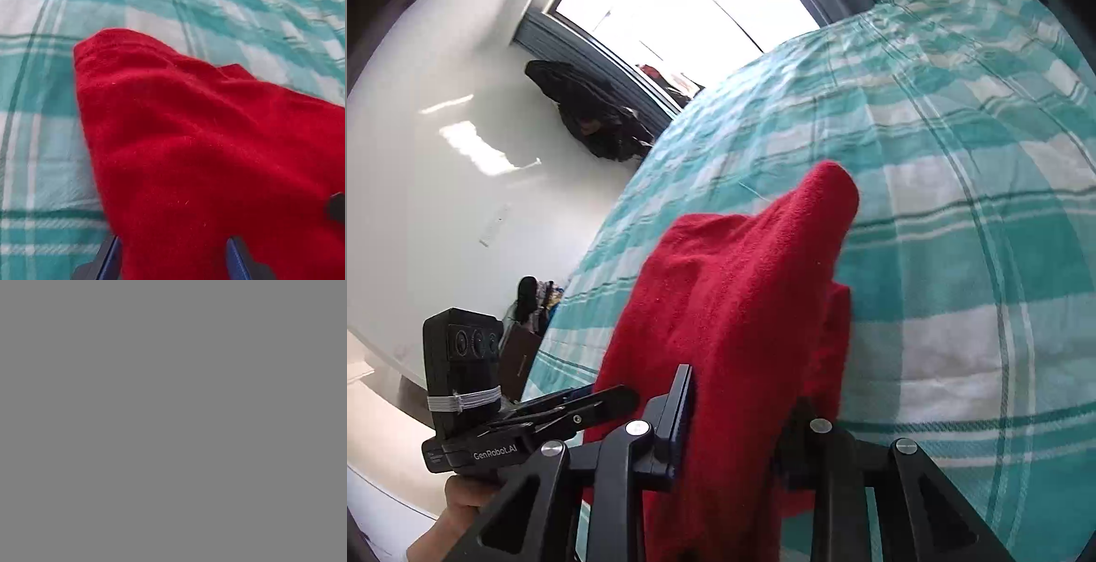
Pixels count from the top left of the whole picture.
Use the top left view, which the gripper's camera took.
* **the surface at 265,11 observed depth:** 505 mm
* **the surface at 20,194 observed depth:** 142 mm
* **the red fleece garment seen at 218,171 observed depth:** 137 mm
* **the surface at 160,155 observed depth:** 135 mm
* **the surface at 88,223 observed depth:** 150 mm
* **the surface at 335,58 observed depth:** 530 mm
